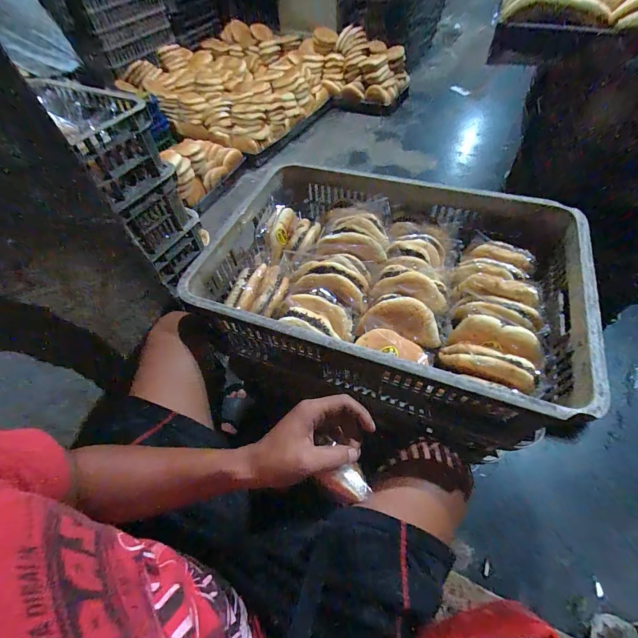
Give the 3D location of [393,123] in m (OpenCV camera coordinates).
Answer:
(0.458, -1.203, 1.928)

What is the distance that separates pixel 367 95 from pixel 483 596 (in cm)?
237.1

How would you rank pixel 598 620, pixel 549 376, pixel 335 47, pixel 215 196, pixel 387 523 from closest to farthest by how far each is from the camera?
1. pixel 387 523
2. pixel 549 376
3. pixel 598 620
4. pixel 215 196
5. pixel 335 47

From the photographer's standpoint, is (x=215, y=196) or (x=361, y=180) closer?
(x=361, y=180)

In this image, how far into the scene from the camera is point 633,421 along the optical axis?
0.867 metres

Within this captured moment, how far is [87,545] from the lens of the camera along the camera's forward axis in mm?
244

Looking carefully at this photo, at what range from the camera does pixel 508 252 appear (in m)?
0.590

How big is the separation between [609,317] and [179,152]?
186.8cm

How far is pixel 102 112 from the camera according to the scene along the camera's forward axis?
0.791 meters

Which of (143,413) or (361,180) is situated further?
(361,180)

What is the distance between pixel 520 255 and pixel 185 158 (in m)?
1.561

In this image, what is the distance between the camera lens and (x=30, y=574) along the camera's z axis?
19.0cm

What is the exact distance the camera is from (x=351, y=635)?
1.181 feet

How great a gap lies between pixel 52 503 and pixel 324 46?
231.4 centimetres

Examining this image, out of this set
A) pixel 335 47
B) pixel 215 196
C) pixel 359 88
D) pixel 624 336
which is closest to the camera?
pixel 624 336

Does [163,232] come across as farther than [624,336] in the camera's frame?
No

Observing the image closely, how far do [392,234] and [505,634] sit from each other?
2.243 ft

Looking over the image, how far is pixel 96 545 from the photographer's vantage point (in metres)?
0.250

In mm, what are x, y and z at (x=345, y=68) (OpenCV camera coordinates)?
(157, -1498, 1872)

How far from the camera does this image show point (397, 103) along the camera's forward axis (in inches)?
77.73

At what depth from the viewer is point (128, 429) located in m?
0.458

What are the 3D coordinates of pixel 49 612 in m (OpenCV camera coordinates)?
(-0.157, 0.171, 0.182)

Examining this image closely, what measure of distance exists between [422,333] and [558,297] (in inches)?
8.99
